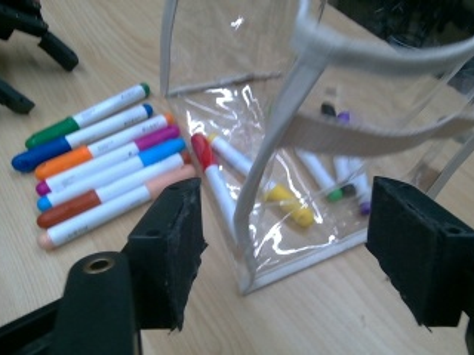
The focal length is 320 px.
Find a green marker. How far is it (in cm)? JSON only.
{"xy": [74, 122], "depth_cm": 30.9}
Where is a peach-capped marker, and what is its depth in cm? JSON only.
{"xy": [61, 232], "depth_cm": 24.6}
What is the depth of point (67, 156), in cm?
28.4
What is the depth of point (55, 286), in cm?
23.5
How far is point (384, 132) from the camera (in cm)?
14.7
